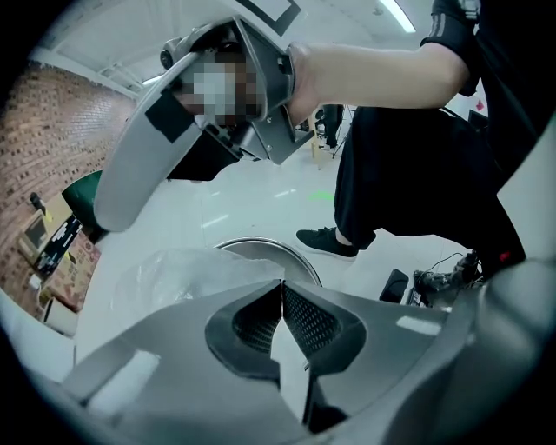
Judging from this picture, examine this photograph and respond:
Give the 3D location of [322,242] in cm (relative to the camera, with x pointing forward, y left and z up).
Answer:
(50.5, -17.1, -9.3)

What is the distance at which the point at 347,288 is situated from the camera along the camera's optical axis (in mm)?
431

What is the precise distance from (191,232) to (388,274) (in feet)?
3.528

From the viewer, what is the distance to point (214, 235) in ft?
2.295

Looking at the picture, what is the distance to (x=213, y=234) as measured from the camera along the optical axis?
71.3cm

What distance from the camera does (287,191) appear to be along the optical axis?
39.61 inches

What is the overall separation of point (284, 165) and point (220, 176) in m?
0.785

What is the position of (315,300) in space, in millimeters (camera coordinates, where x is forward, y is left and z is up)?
(74, -23, -52)

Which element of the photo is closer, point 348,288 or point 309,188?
point 348,288

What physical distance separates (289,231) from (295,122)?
0.600 m

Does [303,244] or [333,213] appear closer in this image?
[303,244]

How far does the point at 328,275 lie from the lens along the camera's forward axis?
48.1 cm

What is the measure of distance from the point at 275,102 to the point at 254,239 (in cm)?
23.4

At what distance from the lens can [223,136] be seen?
0.093 metres

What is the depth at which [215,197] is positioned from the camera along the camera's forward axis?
1.055 meters

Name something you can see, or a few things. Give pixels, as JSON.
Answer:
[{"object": "bag", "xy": [174, 268]}]

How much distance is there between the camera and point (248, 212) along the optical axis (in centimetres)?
84.1

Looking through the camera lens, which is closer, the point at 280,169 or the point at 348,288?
the point at 348,288
